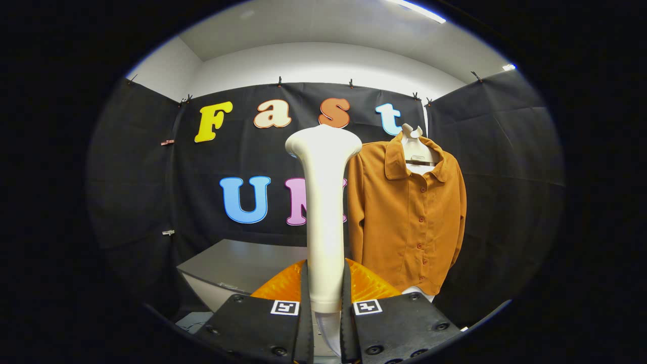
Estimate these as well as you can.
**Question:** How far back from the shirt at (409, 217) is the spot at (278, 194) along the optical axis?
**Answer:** Approximately 49.2cm.

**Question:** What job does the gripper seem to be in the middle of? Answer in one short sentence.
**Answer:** It seems to be steaming a hanging shirt with a handheld white tool.

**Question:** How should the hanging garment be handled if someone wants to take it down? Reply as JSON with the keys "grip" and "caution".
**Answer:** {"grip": "hold it by the hanger near the collar", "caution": "lift gently so the fabric does not stretch or crease"}

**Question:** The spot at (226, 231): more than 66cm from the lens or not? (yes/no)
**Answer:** Yes.

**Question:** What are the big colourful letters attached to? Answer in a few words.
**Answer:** The black curtain at the back

